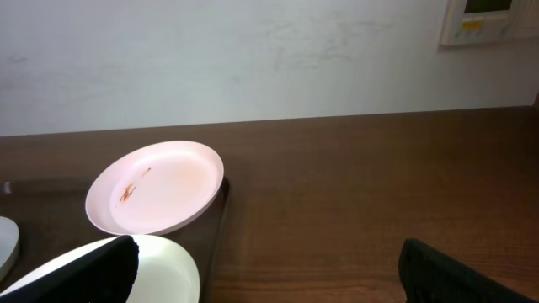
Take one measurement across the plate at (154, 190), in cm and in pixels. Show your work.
Actual span ~ 18.1 cm
Edges: (90, 188), (218, 188)
Apparent span = 218 - 90 = 128 px
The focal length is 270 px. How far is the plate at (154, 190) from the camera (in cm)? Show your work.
Depth = focal length * actual span / apparent span = 270 * 18.1 / 128 = 38.2 cm
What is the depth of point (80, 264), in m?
0.070
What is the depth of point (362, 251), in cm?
29.6
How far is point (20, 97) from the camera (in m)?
0.604
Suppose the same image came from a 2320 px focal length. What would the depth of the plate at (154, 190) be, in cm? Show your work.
Depth = focal length * actual span / apparent span = 2320 * 18.1 / 128 = 328.1 cm
